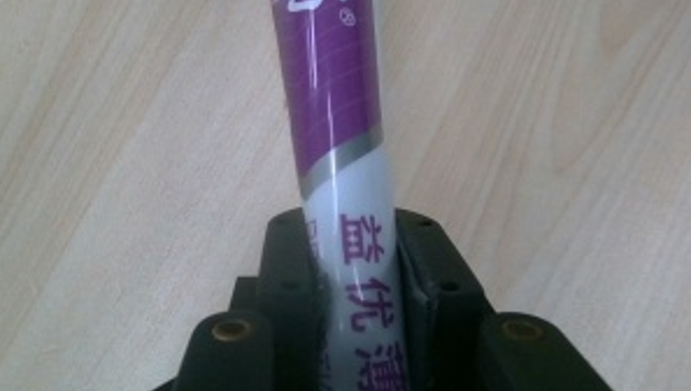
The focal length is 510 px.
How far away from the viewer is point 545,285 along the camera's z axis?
0.499 feet

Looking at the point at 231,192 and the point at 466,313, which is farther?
the point at 231,192

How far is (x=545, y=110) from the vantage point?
16.1 cm

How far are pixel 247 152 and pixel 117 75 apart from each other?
0.154 ft

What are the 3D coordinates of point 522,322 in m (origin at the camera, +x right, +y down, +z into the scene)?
(0.025, 0.018, 0.073)

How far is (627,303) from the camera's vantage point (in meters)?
0.153

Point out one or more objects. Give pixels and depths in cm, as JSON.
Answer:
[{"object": "tube", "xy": [333, 68], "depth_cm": 7.7}]

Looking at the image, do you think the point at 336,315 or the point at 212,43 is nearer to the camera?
the point at 336,315

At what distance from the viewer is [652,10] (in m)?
0.170

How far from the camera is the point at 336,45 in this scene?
7.8cm

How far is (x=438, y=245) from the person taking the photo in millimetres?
87

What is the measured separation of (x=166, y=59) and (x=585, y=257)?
0.457ft

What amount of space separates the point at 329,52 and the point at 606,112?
119 millimetres

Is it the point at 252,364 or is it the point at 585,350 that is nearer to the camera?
the point at 252,364

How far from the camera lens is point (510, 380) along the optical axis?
62 mm

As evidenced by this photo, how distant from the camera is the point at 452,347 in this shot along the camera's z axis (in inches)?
2.98

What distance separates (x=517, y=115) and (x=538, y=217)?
32 mm

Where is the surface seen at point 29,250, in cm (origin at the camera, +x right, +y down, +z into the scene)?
(-9.3, 1.6, 14.0)
